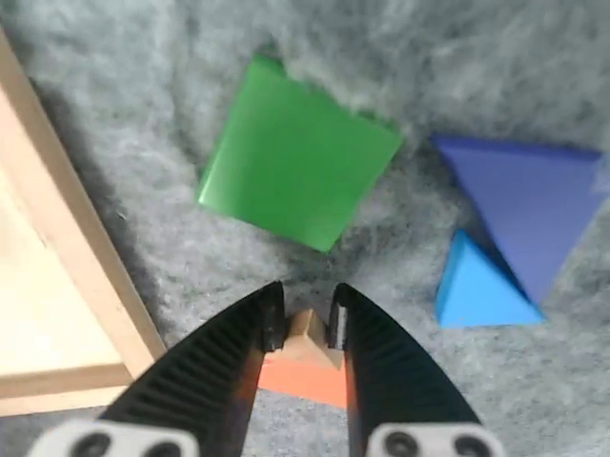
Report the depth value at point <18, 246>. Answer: The depth is 11.5 cm.
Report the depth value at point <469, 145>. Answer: The depth is 9.7 cm.
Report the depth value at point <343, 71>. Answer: The depth is 9.1 cm.
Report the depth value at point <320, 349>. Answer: The depth is 12.7 cm.
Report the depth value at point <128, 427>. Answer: The depth is 7.3 cm.
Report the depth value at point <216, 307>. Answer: The depth is 13.4 cm.
